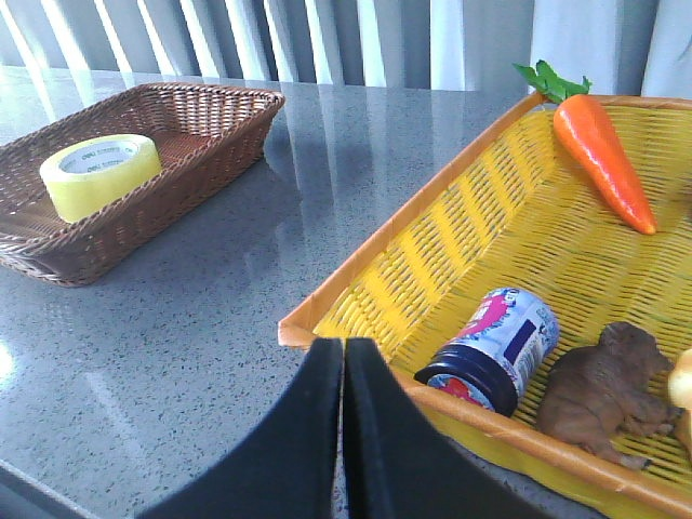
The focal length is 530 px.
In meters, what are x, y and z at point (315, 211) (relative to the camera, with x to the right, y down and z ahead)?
(-0.027, -0.035, 0.530)

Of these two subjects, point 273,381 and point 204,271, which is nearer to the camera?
point 273,381

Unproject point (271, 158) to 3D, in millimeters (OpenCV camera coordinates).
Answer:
(-85, -106, 640)

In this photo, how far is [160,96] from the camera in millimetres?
727

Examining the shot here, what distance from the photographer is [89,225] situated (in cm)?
42.8

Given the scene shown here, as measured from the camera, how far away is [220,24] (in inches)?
36.18

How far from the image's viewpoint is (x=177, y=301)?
0.44 meters

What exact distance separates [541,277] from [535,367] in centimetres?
11.7

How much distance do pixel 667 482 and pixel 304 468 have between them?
0.854ft

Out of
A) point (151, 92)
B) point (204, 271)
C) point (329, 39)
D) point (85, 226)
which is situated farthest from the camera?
point (329, 39)

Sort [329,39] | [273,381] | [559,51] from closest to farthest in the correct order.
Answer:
[273,381] → [559,51] → [329,39]

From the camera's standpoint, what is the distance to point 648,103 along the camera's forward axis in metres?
0.47

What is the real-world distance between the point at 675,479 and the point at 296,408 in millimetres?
256

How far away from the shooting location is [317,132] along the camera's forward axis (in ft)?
2.26

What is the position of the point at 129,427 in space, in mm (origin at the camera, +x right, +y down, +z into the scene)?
(-134, 114, 337)

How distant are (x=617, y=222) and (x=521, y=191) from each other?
0.08 m

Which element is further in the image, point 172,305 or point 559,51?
point 559,51

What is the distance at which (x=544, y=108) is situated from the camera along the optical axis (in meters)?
0.51

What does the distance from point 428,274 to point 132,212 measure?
271 mm

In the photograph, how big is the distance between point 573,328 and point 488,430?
0.531 feet

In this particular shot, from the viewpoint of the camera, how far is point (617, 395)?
0.879ft

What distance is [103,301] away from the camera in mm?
448

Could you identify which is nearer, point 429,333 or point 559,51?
point 429,333
